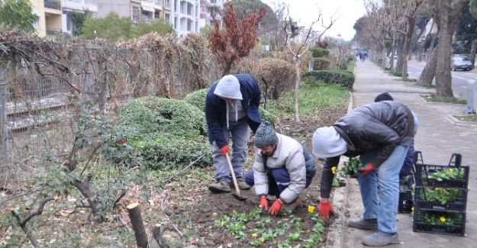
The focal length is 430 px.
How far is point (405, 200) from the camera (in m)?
4.75
